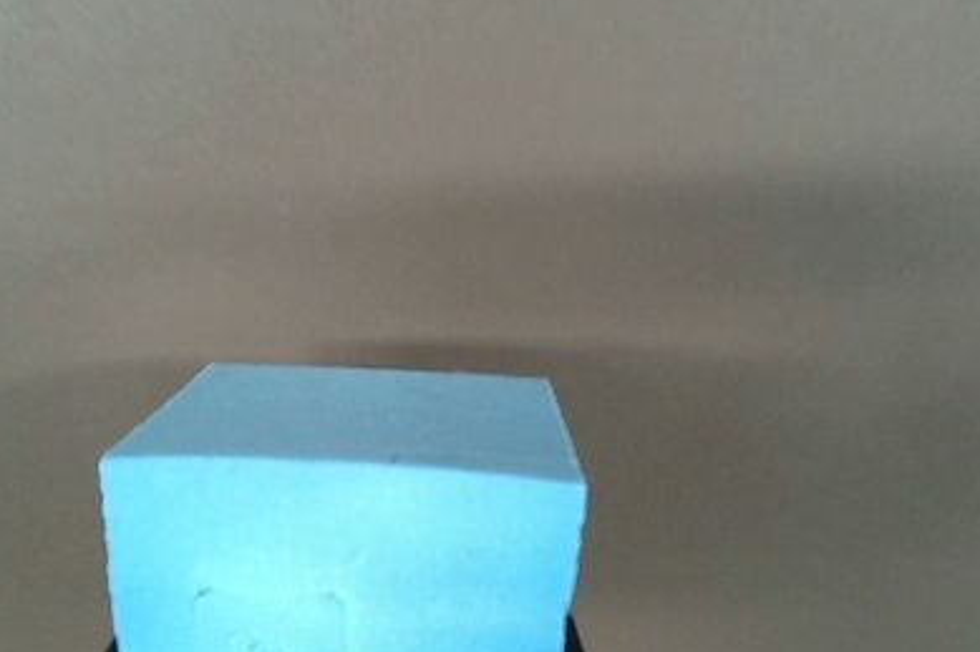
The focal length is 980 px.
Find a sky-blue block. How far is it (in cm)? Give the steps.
Position in the image: (346, 542)
Edge pixels: (114, 621), (562, 643)
Size in the image = √((562 - 114)² + (643 - 621)²) = 449 px
Actual size ≈ 6.0 cm
Depth = focal length × actual size / size in the image = 980 × 6.0 / 449 = 13.1 cm
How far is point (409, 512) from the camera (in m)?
0.126
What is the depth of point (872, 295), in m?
0.231
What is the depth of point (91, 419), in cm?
23.4
